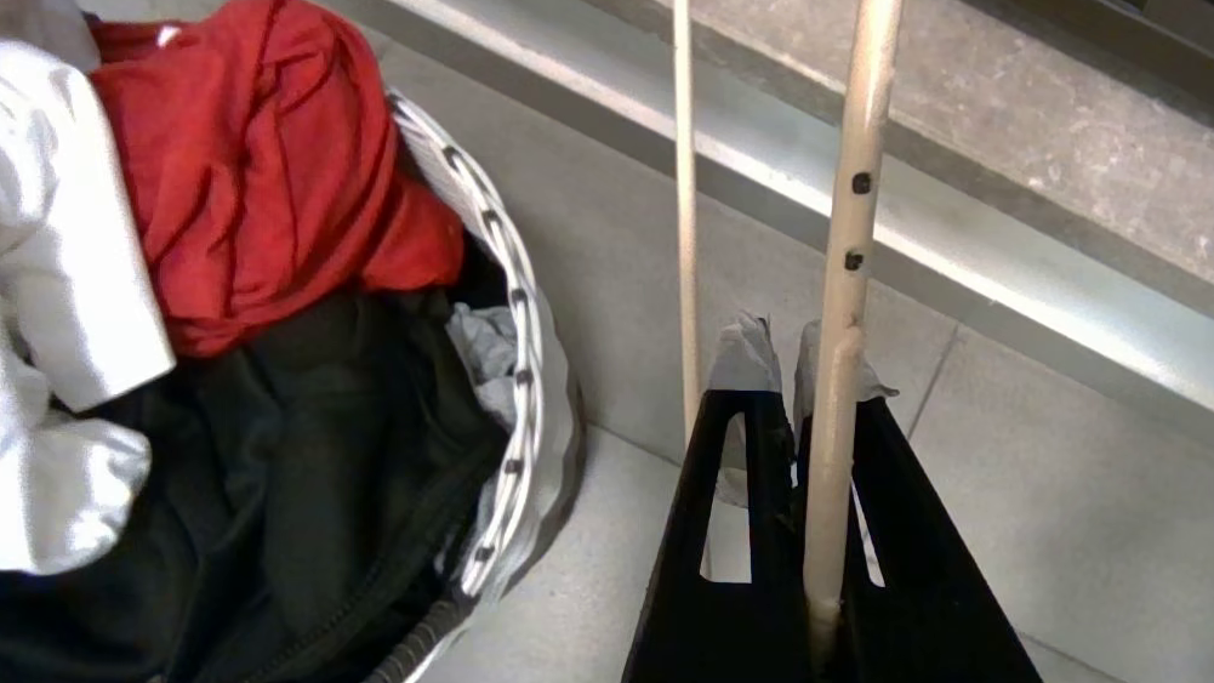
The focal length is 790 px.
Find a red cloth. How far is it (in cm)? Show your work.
Location: (281, 208)
Edge pixels: (230, 1), (320, 297)
Apparent span = √((320 − 230)² + (297 − 1)²) = 309 px
Actual span ≈ 13.1 cm
Depth = focal length × actual span ÷ apparent span = 790 × 13.1 ÷ 309 = 33.5 cm
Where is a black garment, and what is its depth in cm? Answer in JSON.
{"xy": [324, 438], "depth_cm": 35.3}
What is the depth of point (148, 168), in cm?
32.2
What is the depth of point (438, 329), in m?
0.410
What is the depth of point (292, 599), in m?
0.336
